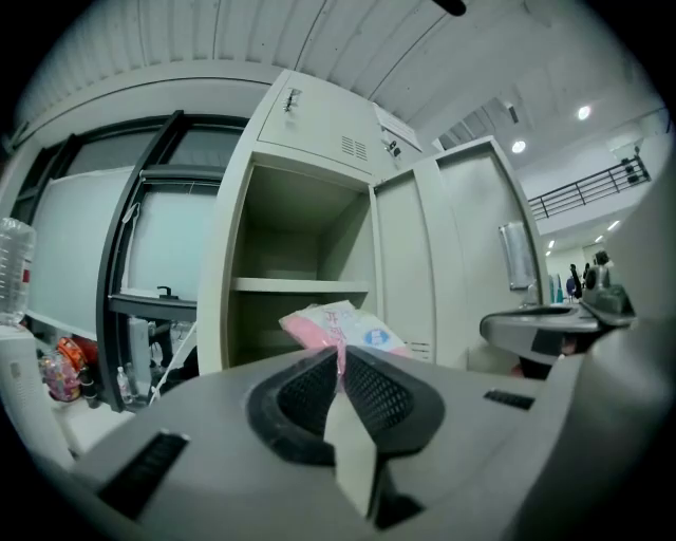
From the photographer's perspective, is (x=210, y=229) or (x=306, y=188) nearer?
(x=210, y=229)

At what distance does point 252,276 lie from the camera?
0.54 metres

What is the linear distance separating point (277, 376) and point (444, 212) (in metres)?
0.28

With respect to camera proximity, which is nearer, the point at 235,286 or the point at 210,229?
the point at 210,229

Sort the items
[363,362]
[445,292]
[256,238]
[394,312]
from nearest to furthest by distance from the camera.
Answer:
1. [363,362]
2. [445,292]
3. [394,312]
4. [256,238]

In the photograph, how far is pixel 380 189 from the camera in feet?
1.01

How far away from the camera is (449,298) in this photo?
194 millimetres

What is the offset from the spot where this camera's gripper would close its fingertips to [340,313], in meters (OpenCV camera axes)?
(-0.007, -0.011, 0.040)

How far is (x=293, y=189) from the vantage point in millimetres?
327

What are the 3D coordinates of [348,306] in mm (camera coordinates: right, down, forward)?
(9, 38, 159)

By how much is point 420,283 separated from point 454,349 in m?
0.11

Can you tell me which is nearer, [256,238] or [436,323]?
[436,323]

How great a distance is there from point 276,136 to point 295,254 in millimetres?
436

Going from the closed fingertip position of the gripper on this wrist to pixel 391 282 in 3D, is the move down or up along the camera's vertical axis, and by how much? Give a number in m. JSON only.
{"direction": "up", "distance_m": 0.030}

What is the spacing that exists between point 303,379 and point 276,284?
20.3 centimetres

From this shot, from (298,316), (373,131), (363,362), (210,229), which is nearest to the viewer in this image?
(363,362)

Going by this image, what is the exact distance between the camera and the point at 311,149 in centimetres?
26.6

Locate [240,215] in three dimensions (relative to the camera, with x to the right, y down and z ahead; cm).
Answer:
(-14.9, -8.2, 21.1)

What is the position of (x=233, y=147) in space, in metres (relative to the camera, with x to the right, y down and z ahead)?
(-0.841, -0.978, 0.947)

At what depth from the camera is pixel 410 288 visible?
245mm

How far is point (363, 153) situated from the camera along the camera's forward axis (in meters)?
0.33

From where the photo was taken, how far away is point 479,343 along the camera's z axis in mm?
157

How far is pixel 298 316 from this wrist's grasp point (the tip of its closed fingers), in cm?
5.6

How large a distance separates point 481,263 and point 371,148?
368mm

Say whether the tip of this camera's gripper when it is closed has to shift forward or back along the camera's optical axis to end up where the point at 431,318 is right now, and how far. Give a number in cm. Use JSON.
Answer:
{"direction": "forward", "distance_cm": 10.1}

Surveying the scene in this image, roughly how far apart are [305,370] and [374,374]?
0.04m

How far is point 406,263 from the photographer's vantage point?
25.6cm
